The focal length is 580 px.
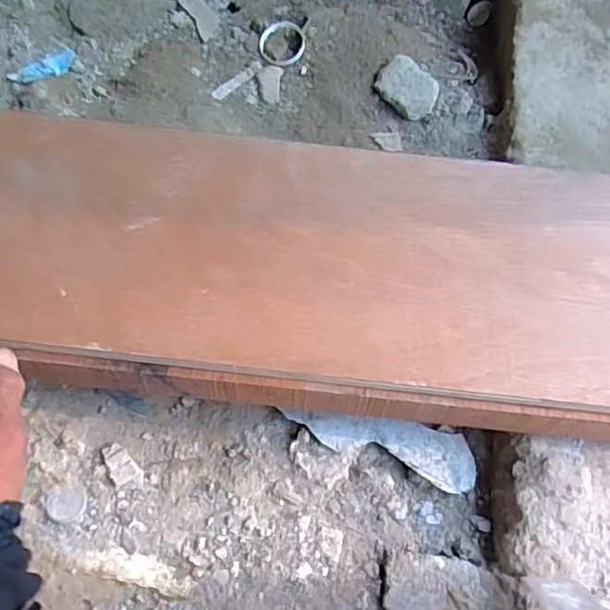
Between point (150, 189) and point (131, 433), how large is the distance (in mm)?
216

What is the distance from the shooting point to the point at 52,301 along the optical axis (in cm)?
44.7

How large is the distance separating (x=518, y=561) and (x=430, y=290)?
0.726ft

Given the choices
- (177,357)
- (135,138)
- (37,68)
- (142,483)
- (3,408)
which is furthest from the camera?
(37,68)

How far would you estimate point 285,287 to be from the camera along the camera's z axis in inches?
18.36

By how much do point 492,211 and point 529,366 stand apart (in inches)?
6.14

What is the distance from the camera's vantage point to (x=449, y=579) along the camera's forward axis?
457 millimetres

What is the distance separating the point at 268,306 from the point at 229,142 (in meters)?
0.187

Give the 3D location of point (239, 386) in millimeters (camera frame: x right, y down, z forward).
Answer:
(-49, 62, 437)

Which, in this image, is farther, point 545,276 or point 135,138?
point 135,138

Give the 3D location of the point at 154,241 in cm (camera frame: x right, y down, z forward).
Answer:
(-12.6, -5.3, 48.5)

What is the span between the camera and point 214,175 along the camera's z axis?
527 millimetres

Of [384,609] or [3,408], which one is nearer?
[3,408]

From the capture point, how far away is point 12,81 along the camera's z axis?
65.2 centimetres

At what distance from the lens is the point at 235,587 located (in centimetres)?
45.6

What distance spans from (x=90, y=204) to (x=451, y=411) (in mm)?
349

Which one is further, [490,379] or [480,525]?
[480,525]

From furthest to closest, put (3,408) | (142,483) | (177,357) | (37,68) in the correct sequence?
(37,68)
(142,483)
(177,357)
(3,408)

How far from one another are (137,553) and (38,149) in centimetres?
36.8

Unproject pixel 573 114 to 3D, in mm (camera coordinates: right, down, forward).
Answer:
(281, -200, 604)

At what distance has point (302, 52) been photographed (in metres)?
0.681

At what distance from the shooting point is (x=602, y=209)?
0.529 m

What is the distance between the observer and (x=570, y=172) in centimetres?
55.1
